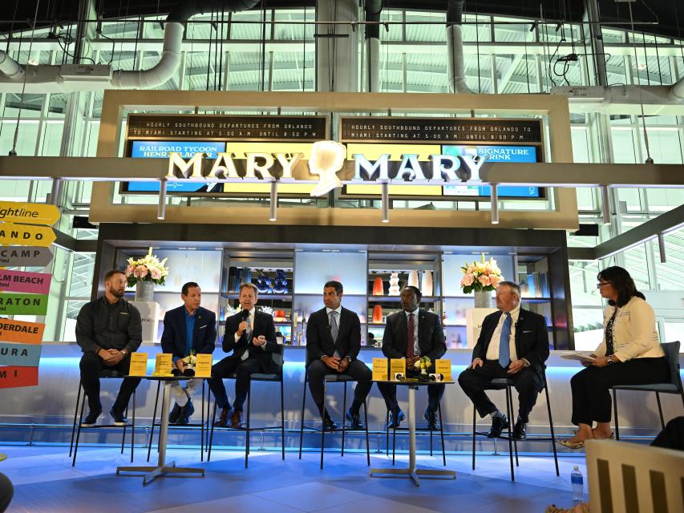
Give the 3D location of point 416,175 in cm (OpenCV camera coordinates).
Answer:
(58, -63, 411)

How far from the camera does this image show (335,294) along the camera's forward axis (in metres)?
4.76

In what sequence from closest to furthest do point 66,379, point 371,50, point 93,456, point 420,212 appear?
1. point 93,456
2. point 66,379
3. point 420,212
4. point 371,50

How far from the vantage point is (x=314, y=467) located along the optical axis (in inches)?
155

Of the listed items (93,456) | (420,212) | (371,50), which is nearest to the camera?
(93,456)

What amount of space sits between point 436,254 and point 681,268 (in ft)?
24.2

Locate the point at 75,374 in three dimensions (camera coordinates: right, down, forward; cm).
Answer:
(-260, 116, 513)

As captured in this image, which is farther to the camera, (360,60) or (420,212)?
(360,60)

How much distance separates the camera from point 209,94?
6.71 m

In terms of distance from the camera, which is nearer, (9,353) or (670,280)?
(9,353)

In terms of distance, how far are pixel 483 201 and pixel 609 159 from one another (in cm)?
659

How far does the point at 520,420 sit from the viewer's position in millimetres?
3726

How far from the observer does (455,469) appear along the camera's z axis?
4018 millimetres

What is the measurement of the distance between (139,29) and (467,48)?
620 centimetres

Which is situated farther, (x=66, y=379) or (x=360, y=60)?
(x=360, y=60)

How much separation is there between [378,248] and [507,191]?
5.64 feet

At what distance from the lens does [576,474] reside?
2.75 m

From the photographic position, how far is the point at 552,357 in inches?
194

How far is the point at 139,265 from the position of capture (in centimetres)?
597

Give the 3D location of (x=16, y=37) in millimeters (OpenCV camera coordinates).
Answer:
(-6295, -4241, 10135)

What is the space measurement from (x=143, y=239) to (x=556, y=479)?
16.9 feet

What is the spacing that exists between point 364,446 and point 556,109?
480 cm

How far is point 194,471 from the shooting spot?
3.52 meters
